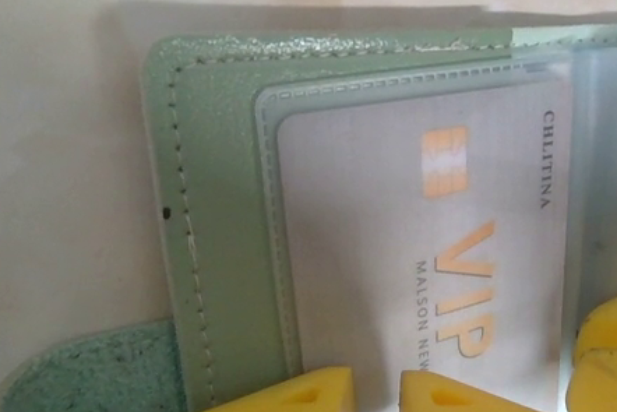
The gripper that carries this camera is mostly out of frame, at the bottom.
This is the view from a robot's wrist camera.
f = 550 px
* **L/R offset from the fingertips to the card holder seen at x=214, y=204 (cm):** 2 to the left
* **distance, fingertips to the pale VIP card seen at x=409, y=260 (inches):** 1
